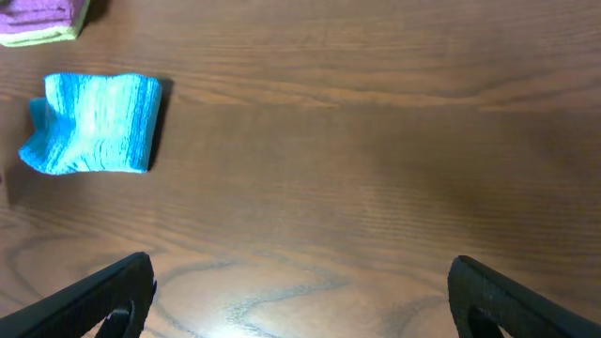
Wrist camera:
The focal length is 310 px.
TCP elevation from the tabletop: 197 mm
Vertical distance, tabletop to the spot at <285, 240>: 0 mm
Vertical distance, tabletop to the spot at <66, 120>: 37 mm
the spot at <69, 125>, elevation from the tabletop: 34 mm
